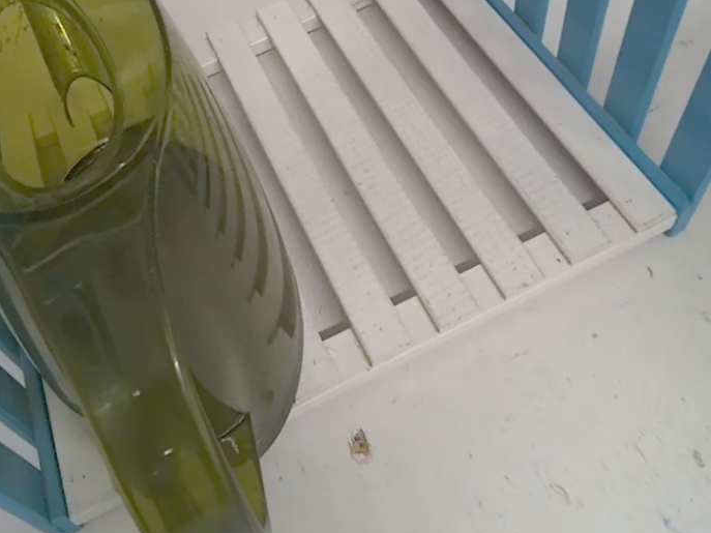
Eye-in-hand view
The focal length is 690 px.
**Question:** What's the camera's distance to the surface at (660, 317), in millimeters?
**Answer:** 316 mm

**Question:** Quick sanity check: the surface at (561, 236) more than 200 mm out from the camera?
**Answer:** yes

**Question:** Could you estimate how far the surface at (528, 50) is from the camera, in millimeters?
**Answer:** 373 mm

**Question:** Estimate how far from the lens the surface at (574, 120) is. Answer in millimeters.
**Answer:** 348 mm

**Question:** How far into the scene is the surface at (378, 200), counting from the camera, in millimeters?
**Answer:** 337 mm

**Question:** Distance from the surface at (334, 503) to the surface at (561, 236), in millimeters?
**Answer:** 144 mm

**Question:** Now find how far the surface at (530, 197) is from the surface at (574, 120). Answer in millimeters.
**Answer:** 46 mm

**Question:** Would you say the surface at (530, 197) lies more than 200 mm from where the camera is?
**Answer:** yes

